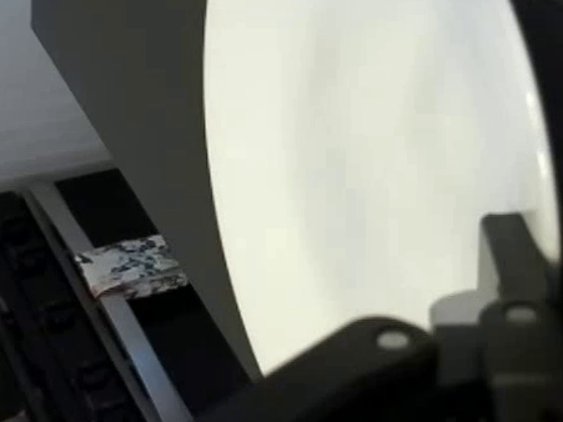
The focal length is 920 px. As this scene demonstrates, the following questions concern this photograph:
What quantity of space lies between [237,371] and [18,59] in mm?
711

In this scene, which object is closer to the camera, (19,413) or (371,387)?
(371,387)

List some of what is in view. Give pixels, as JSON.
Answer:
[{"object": "white plate", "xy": [366, 85]}]

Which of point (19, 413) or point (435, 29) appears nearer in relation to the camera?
point (435, 29)

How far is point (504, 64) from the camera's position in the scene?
0.500ft

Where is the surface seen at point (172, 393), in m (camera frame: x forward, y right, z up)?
(1.544, -0.174, -0.299)

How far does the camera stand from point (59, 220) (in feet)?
5.898

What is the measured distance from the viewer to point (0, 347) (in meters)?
1.683

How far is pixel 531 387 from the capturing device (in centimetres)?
10.2

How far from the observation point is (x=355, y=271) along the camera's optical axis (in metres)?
0.246

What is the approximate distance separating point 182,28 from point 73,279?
1.444m

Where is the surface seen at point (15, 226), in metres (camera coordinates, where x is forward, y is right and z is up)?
(1.814, -0.503, -0.028)

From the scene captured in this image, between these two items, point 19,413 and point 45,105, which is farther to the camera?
point 45,105

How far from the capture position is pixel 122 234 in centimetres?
179.6

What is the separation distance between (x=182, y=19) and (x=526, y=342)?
0.225 meters

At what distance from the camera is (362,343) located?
11.9cm

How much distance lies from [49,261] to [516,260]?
5.502 ft

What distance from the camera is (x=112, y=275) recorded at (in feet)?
5.523
